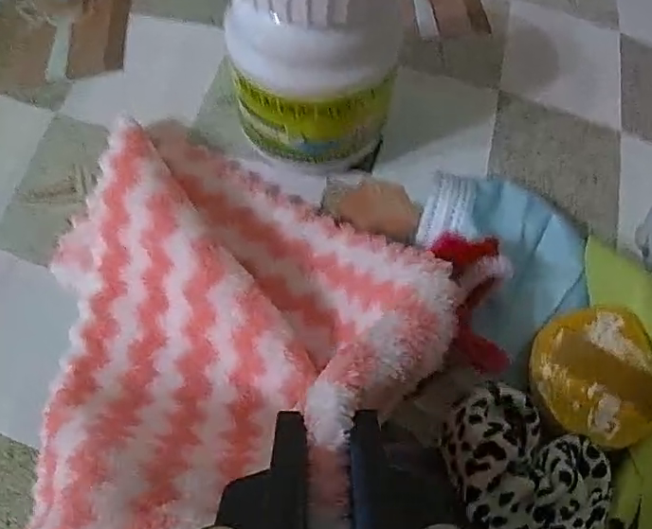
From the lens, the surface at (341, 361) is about 5.5 inches away.
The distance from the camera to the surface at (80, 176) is 8.9 inches.
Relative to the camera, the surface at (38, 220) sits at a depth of 8.6 inches.
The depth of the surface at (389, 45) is 6.9 inches.
